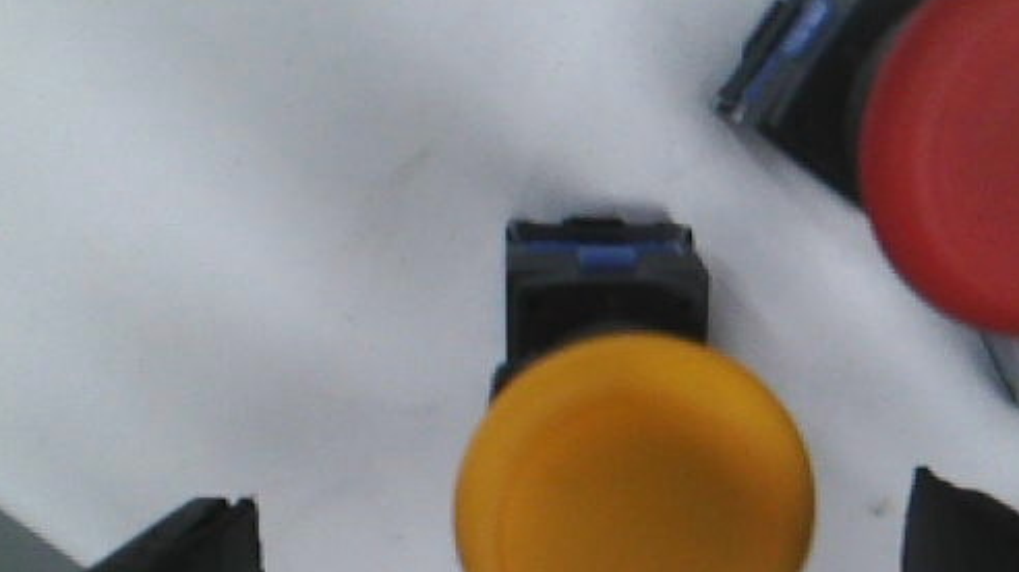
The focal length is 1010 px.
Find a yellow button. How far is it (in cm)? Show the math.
Location: (634, 498)
Edge pixels: (454, 506), (814, 506)
Apparent span = 814 - 454 = 360 px
True span ~ 3.8 cm
Distance = focal length * true span / apparent span = 1010 * 3.8 / 360 = 10.7 cm
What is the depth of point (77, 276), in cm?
17.2
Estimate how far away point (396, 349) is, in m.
0.179
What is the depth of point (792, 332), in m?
0.182
